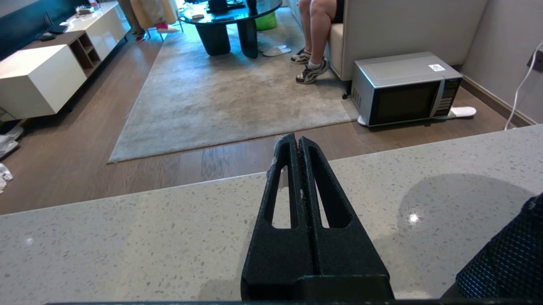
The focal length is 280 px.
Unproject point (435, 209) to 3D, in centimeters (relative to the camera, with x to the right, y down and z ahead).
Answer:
(13.6, 4.6, 22.3)

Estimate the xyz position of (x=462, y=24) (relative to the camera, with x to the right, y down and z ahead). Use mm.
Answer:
(1184, -801, 1655)

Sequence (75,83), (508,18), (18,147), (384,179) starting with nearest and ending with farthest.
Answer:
(384,179)
(508,18)
(18,147)
(75,83)

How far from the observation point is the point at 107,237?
0.772 ft

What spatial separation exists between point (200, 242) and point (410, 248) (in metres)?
0.164

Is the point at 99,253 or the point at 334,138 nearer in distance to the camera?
the point at 99,253

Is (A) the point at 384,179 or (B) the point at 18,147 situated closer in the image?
(A) the point at 384,179

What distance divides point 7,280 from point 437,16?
205.7 centimetres

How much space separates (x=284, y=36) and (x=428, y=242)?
3095mm

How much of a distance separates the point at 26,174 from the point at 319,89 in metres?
2.041

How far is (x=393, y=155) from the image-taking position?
0.908ft

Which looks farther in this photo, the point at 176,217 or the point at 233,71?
the point at 233,71

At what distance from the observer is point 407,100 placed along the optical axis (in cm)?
152.0

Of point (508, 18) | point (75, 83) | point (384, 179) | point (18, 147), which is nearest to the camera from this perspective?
point (384, 179)

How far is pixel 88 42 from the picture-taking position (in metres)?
2.617

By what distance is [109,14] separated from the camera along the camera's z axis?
3.091m

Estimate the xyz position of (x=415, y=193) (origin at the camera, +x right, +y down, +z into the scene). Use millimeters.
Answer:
(127, 35, 237)

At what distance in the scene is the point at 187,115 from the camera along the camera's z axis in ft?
6.604

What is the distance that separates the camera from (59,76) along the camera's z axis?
2112mm

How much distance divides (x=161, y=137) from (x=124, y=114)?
0.537 metres

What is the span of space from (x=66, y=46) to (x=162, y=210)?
9.050ft

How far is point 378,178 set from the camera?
255 millimetres

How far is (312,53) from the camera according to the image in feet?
6.507
